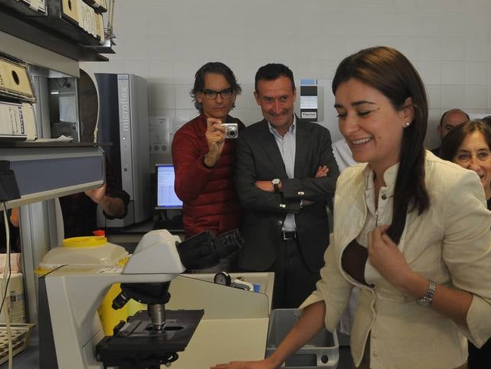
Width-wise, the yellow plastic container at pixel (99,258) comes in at 0.8 ft.
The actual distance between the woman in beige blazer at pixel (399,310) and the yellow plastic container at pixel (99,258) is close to 3.0 ft.
